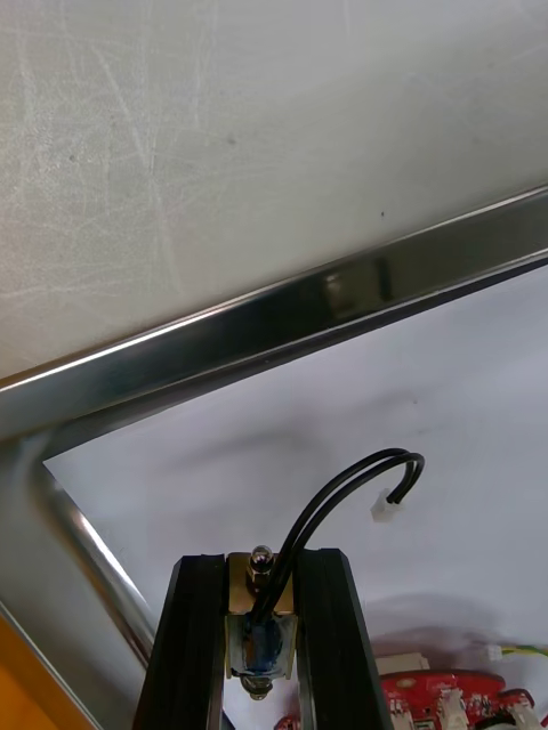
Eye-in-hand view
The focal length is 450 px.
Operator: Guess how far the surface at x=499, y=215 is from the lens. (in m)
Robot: 0.080 m
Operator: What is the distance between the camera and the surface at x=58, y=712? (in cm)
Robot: 16.1 cm
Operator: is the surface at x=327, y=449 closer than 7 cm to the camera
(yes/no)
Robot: no
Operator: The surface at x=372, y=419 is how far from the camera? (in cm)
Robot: 12.5 cm
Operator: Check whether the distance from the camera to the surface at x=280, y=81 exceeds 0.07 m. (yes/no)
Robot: yes
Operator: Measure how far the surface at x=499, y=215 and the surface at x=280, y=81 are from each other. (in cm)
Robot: 5.5 cm
